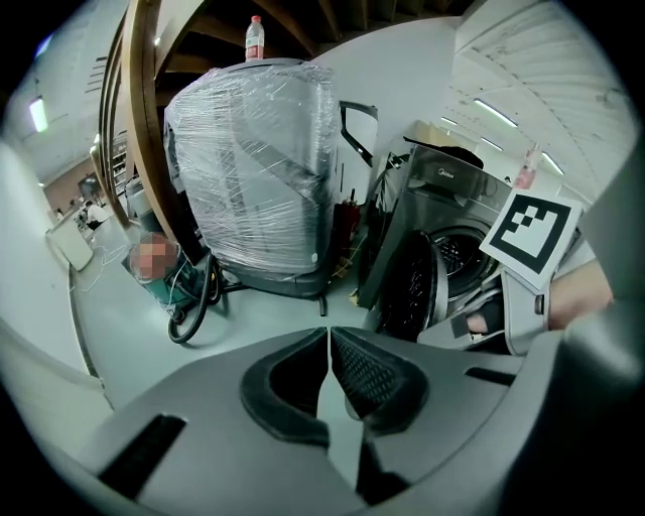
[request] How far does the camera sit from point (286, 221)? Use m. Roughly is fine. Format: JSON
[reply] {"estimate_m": 0.55}
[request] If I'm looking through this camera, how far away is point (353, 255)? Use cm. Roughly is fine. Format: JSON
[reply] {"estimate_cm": 118}
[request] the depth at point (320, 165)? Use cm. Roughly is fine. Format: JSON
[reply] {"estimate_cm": 49}
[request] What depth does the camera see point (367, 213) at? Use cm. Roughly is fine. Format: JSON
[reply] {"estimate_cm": 129}
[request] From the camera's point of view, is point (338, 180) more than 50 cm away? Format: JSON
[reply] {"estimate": true}
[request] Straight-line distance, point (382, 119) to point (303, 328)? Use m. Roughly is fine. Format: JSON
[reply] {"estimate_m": 1.93}
